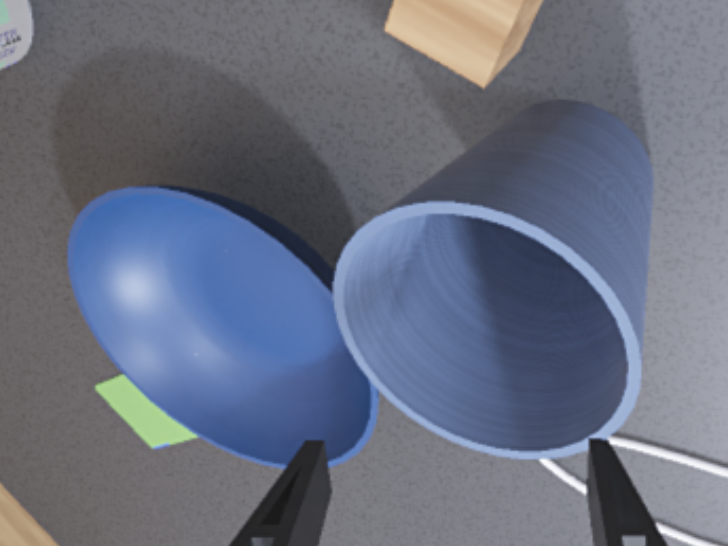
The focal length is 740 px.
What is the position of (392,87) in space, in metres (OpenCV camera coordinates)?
(0.010, -0.064, 0.256)

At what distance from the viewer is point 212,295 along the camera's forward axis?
0.368 meters

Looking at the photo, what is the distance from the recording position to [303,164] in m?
0.297

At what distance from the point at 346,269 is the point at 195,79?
0.144 meters

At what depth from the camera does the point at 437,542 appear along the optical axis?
0.414m

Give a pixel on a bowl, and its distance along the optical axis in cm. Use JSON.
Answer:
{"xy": [221, 322], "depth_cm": 37.8}

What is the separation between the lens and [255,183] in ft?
1.038

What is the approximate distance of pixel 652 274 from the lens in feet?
0.813

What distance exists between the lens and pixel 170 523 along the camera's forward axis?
0.555m

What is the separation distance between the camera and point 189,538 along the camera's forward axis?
1.824 feet

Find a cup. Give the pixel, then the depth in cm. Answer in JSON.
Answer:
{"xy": [506, 299], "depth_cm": 23.9}

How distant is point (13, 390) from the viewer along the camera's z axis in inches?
21.25

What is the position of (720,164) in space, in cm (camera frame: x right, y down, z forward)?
(11.0, -3.4, 21.3)
